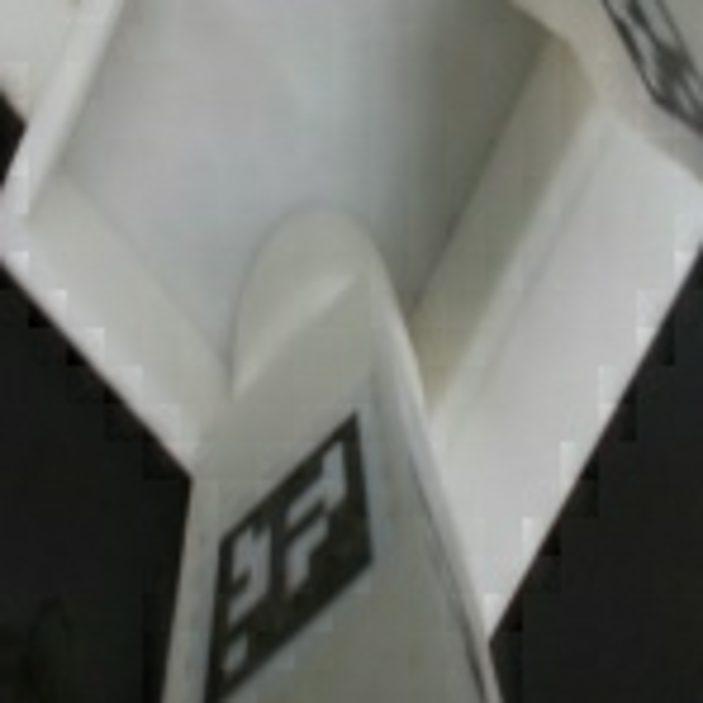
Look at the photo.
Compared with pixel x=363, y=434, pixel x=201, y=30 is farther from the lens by five centimetres.
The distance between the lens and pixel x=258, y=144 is fourteen centimetres.
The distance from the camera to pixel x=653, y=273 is thirteen centimetres.
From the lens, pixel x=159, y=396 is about twelve centimetres away.
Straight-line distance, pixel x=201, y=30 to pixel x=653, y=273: eight centimetres.
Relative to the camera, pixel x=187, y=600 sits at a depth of nine centimetres.
